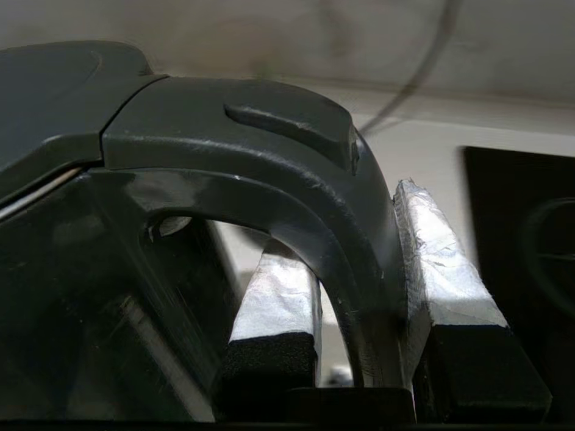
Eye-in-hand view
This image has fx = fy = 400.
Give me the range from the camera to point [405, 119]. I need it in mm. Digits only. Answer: 615
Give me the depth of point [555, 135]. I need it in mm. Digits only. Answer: 573
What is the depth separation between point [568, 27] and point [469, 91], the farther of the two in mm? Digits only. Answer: 96
